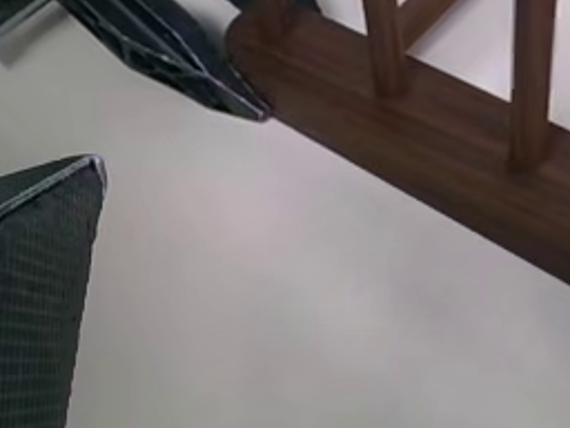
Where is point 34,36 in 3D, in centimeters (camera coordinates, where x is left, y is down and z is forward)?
(7.9, -5.6, 27.8)

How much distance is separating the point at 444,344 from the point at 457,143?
0.04 metres

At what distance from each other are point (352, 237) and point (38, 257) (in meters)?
0.13

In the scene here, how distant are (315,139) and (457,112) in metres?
0.04

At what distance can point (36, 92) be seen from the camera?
263 mm

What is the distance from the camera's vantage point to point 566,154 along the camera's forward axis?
0.627ft

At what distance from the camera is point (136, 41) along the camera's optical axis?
23.5cm

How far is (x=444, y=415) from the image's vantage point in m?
0.18

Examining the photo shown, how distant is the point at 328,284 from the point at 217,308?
0.086 ft

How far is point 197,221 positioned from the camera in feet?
0.73

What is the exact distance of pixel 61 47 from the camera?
27.3 cm

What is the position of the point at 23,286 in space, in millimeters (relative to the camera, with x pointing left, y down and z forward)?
(23, 6, 79)

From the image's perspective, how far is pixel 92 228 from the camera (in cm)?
9.9

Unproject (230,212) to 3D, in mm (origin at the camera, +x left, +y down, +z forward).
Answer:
(13, -1, 223)

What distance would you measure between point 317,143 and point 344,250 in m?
0.04

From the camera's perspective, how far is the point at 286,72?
0.22 metres

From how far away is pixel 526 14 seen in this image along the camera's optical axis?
0.16 meters

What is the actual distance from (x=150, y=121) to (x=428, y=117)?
8.3 cm
